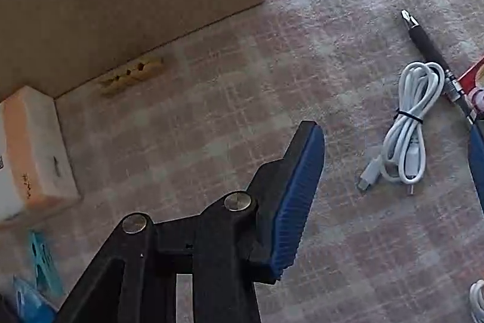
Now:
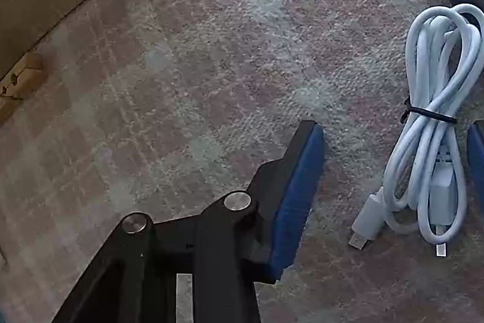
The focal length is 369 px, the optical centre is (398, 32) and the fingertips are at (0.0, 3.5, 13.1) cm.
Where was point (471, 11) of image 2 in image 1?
[435, 66]
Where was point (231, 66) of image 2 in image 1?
[302, 78]
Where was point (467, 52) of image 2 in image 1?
[431, 86]
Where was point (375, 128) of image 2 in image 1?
[379, 119]
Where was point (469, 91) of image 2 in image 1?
[431, 106]
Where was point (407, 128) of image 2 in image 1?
[396, 121]
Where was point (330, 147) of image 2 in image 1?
[354, 127]
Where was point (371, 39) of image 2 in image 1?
[381, 72]
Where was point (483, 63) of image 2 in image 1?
[439, 93]
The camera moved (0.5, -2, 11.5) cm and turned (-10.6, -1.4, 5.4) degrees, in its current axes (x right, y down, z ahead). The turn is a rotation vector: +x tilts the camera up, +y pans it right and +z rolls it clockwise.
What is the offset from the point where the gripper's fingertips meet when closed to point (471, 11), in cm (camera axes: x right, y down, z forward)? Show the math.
In image 1: (435, 66)
Lens distortion: small
With the camera's turn undone = (435, 66) rotated by (10.6, 1.4, -5.4) degrees = (444, -6)
Shift in x = 444 - 471 = -27 px
Pixels from centre = 444 - 398 = 46 px
Depth = (focal length * move right - pixels from centre * move ahead) / shift = (369 * 0.5 - 46 * 11.5) / (-27) = (184.5 - 529) / (-27) = -344.5 / (-27) = 12.8 cm
Right of the camera = (x - centre x) * depth / focal length = (471 - 398) * 12.8 / 369 = 2.5 cm
Down from the camera = (y - centre y) * depth / focal length = (11 - 32) * 12.8 / 369 = -0.7 cm
From the fingertips = (right, down, depth) - fingertips = (2.5, -0.7, 12.8) - (0.0, 3.5, 13.1) = (2.5, -4.2, -0.3) cm
Between the fingers? no
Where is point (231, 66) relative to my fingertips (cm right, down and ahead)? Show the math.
In image 1: (302, 78)
Lens distortion: too large to triangulate
Estimated depth ≈ 12.3 cm
Right of the camera ≈ -6.0 cm
Down from the camera ≈ 1.2 cm
From the fingertips = (right, down, depth) - fingertips = (-6.0, 1.2, 12.3) - (0.0, 3.5, 13.1) = (-6.0, -2.3, -0.8) cm
Between the fingers? no
